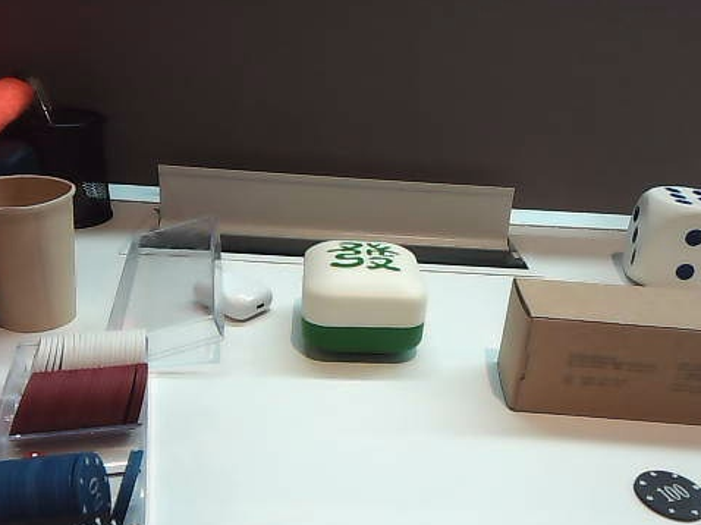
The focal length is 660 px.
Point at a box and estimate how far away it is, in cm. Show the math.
Location: (669, 357)
Opposite edges: (661, 421), (672, 288)
Size in pixels = √((672 − 661)² + (421 − 288)²) = 133 px
Actual size ≈ 8.9 cm
Distance from the camera = focal length × actual size / size in pixels = 660 × 8.9 / 133 = 44.2 cm
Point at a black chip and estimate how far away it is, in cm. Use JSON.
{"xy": [669, 494], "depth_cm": 36.2}
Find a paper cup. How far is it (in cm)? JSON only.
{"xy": [21, 248], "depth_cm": 43.7}
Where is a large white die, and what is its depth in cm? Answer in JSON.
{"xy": [684, 236], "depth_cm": 59.0}
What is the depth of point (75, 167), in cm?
63.3
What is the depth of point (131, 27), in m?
0.632
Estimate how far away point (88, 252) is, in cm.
60.5
